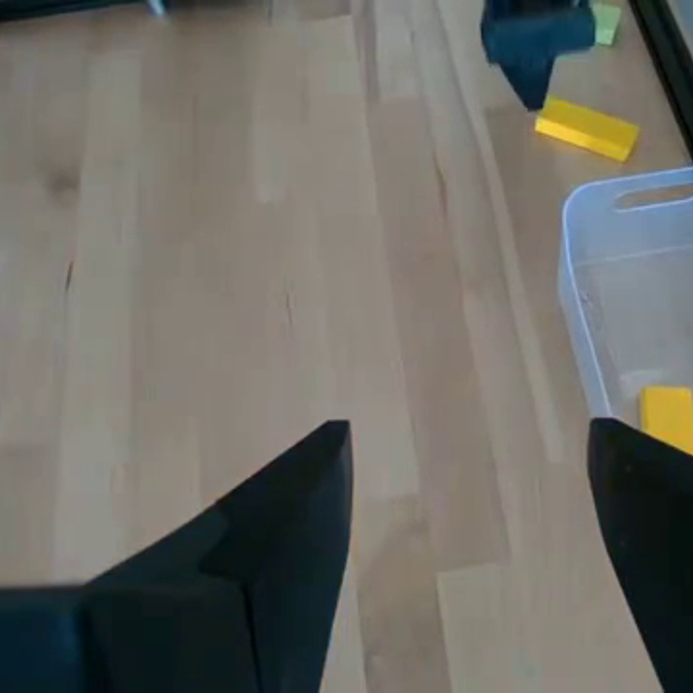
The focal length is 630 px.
How far do I shift left or right to line up with the yellow block at (670, 414) (cm)? Round it. Tell me briefly. 14 centimeters right, more or less.
After a 10 centimeters push forward along its pointing axis, is the end effector still shy of the yellow block at (670, 414)? Answer yes or no. yes
